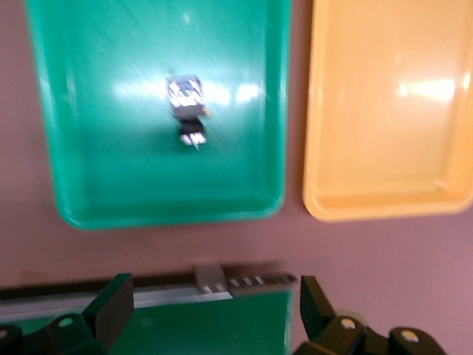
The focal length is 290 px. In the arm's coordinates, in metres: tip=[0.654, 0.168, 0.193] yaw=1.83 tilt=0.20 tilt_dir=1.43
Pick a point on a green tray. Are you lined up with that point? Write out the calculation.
Green tray: at (126, 171)
Where the gripper would land: (198, 197)
Error right in the picture ≈ -0.083 m
Error up in the picture ≈ 0.035 m
Picture right, in the arm's axes = (cos(yaw), sin(yaw)) = (cos(1.83), sin(1.83)) = (-0.256, 0.967)
Picture up, in the arm's axes = (-sin(yaw), cos(yaw)) = (-0.967, -0.256)
Move = error right × picture right + error up × picture up = -0.083 × (-0.256, 0.967) + 0.035 × (-0.967, -0.256) = (-0.013, -0.089) m
New position = tip + move = (0.654, 0.168) + (-0.013, -0.089) = (0.641, 0.079) m
Length of the move = √((-0.013)² + (-0.089)²) = 0.090 m
Lined up (within 0.02 m)? 0.090 ≥ 0.02, so no
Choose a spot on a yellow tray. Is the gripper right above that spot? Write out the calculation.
Yellow tray: at (389, 146)
Where the gripper would land: (198, 197)
Error right in the picture ≈ 0.260 m
Error up in the picture ≈ 0.057 m
Picture right, in the arm's axes = (cos(yaw), sin(yaw)) = (cos(1.83), sin(1.83)) = (-0.256, 0.967)
Picture up, in the arm's axes = (-sin(yaw), cos(yaw)) = (-0.967, -0.256)
Move = error right × picture right + error up × picture up = 0.260 × (-0.256, 0.967) + 0.057 × (-0.967, -0.256) = (-0.122, 0.237) m
New position = tip + move = (0.654, 0.168) + (-0.122, 0.237) = (0.532, 0.405) m
Length of the move = √((-0.122)² + 0.237²) = 0.267 m
Lined up (within 0.02 m)? 0.267 ≥ 0.02, so no
